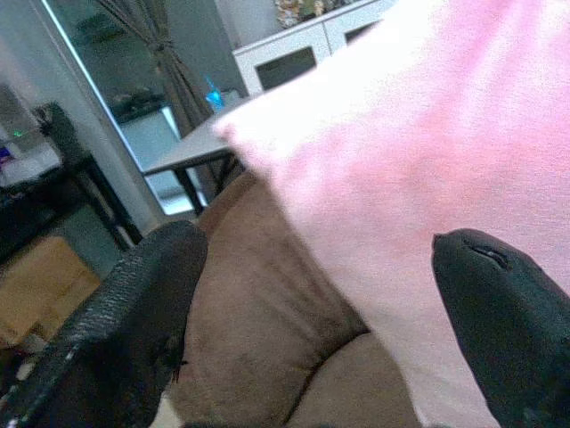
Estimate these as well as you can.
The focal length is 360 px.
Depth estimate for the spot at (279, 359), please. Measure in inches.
About 23.5 inches from the camera.
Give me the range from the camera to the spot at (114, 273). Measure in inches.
It's 2.8 inches away.
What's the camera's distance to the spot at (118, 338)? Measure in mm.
It's about 62 millimetres away.
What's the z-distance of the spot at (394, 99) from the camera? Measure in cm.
Roughly 19.9 centimetres.
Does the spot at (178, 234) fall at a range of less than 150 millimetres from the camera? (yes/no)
Yes.
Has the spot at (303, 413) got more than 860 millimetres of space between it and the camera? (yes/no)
No.
